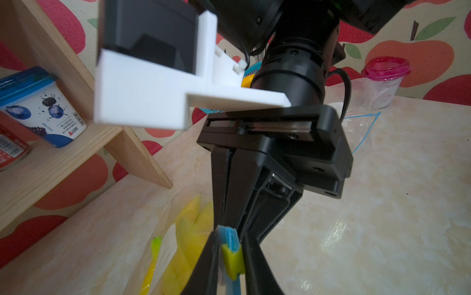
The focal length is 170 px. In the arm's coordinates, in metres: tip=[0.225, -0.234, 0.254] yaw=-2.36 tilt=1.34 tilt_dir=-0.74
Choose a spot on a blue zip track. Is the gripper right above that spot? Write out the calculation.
Blue zip track: pixel (230, 233)
Where the gripper would land: below the picture
Offset right in the picture ≈ 0.004 m
Offset up in the picture ≈ -0.006 m (measured in the arm's xy plane; from this camera angle, the point appears above the landing spot)
Picture right, in the arm's axes = (cos(yaw), sin(yaw)) = (cos(-2.36), sin(-2.36)) = (-0.710, -0.704)
Picture up, in the arm's axes = (-sin(yaw), cos(yaw)) = (0.704, -0.710)
Move = offset right * picture right + offset up * picture up = 0.004 * (-0.710, -0.704) + (-0.006) * (0.704, -0.710) = (-0.007, 0.001) m
Target = tip + move = (0.225, -0.234) + (-0.007, 0.001) = (0.218, -0.233) m
Distance to move = sqrt((-0.007)^2 + 0.001^2) = 0.007 m
Lined up (within 0.02 m)? 0.007 < 0.02, so yes
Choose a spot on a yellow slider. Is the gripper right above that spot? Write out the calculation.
Yellow slider: pixel (233, 264)
Where the gripper would land: below the picture
Offset right in the picture ≈ 0.004 m
Offset up in the picture ≈ -0.017 m (measured in the arm's xy plane; from this camera angle, the point appears above the landing spot)
Picture right, in the arm's axes = (cos(yaw), sin(yaw)) = (cos(-2.36), sin(-2.36)) = (-0.710, -0.704)
Picture up, in the arm's axes = (-sin(yaw), cos(yaw)) = (0.704, -0.710)
Move = offset right * picture right + offset up * picture up = 0.004 * (-0.710, -0.704) + (-0.017) * (0.704, -0.710) = (-0.015, 0.009) m
Target = tip + move = (0.225, -0.234) + (-0.015, 0.009) = (0.210, -0.225) m
Distance to move = sqrt((-0.015)^2 + 0.009^2) = 0.017 m
Lined up (within 0.02 m)? 0.017 < 0.02, so yes
